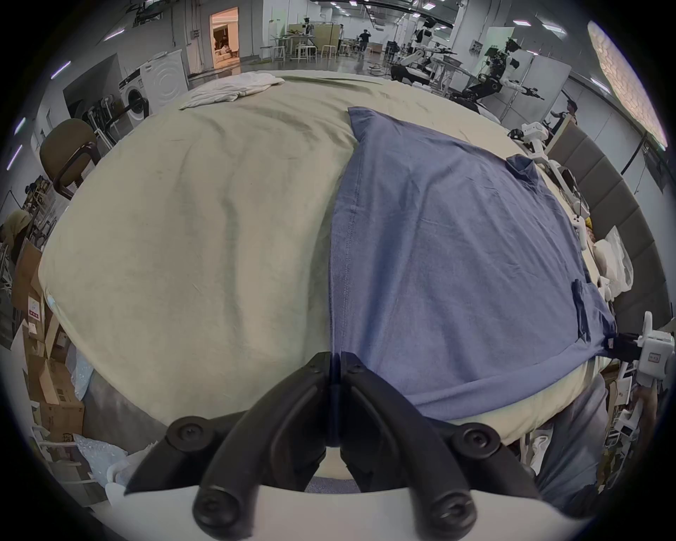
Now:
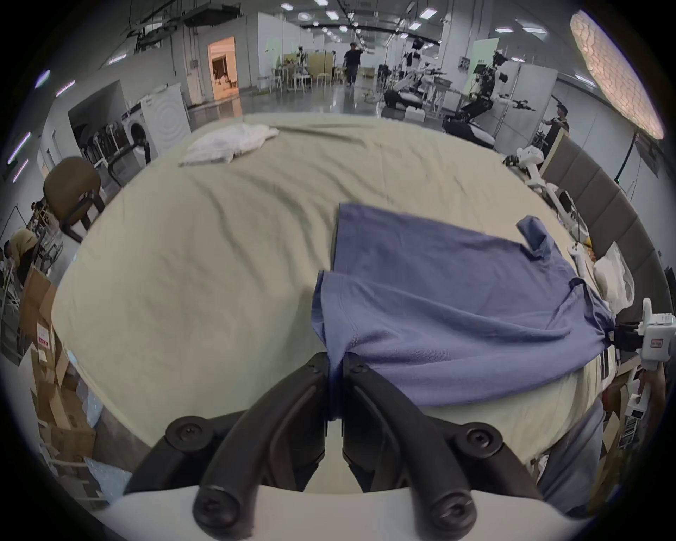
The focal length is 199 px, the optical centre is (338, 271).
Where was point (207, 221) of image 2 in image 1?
[208, 140]
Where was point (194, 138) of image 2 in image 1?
[195, 91]
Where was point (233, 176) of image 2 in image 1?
[238, 109]
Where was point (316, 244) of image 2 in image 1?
[323, 152]
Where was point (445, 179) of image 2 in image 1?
[450, 128]
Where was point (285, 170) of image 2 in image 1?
[291, 104]
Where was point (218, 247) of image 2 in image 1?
[218, 156]
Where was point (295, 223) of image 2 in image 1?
[301, 137]
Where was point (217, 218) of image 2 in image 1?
[220, 137]
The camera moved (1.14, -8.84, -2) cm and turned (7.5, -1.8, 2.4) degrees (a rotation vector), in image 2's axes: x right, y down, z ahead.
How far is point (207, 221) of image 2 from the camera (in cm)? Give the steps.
Same point in image 1: (208, 140)
Lens distortion: too large to triangulate
Depth ≈ 29.1 cm
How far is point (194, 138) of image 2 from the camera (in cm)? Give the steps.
Same point in image 1: (195, 91)
Lens distortion: too large to triangulate
Depth ≈ 57.9 cm
